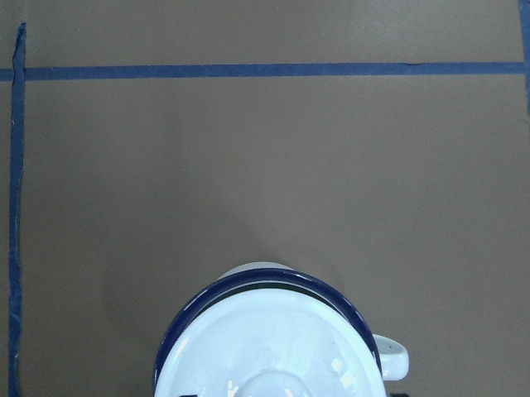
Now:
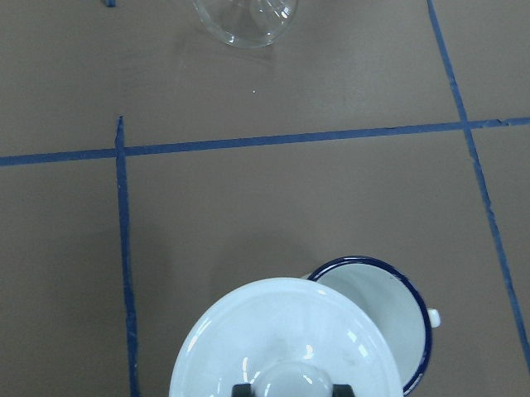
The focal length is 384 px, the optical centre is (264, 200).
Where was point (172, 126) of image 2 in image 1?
[91, 42]
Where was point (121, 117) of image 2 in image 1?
[23, 25]
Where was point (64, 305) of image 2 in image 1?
out of view
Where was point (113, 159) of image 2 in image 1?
[8, 83]
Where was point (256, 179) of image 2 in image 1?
[201, 126]
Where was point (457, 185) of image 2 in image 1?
[500, 159]
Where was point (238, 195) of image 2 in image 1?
[172, 147]
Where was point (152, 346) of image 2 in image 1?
[40, 335]
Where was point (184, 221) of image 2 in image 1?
[95, 176]
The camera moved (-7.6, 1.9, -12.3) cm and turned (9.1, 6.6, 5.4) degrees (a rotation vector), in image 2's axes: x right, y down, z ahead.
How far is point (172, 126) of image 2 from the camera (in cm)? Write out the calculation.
Same point in image 1: (91, 42)
Lens distortion: small
Without the rotation = (91, 42) rotated by (-9.1, -6.6, -5.4) degrees = (33, 121)
Disparity in x = 33 - 172 = -139 px
Pixels from centre = 33 - 264 = -231 px
Depth = (focal length * move right - pixels from centre * move ahead) / disparity = (384 * (-7.6) - (-231) * (-12.3)) / (-139) = (-2918.4 - 2841.3) / (-139) = -5759.7 / (-139) = 41.4 cm
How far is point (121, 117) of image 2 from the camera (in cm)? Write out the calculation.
Same point in image 1: (23, 25)
Lens distortion: small
Without the rotation = (23, 25) rotated by (-9.1, -6.6, -5.4) degrees = (-41, 108)
Disparity in x = -41 - 121 = -162 px
Pixels from centre = -41 - 264 = -305 px
Depth = (focal length * move right - pixels from centre * move ahead) / disparity = (384 * (-7.6) - (-305) * (-12.3)) / (-162) = (-2918.4 - 3751.5) / (-162) = -6669.9 / (-162) = 41.2 cm
